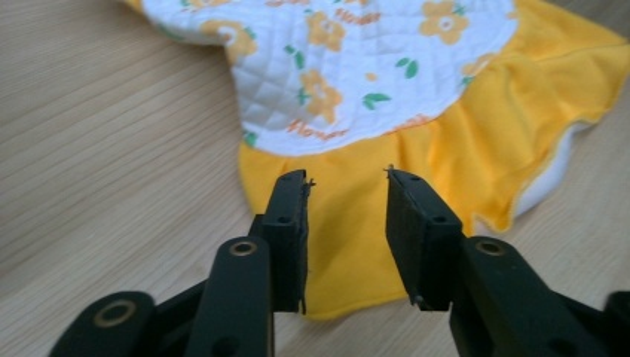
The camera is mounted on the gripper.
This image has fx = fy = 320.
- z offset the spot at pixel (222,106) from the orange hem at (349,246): 0.04m.
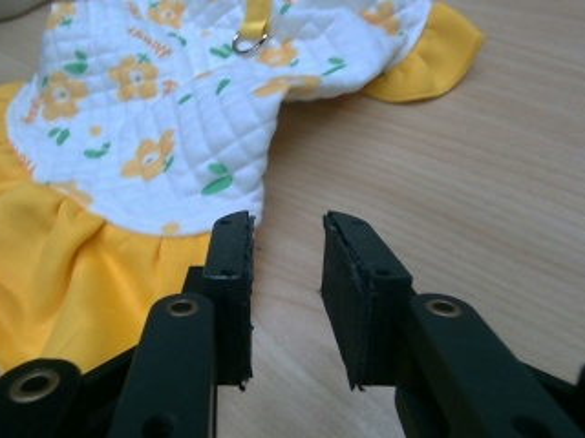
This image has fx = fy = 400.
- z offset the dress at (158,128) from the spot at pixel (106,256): 0.03m.
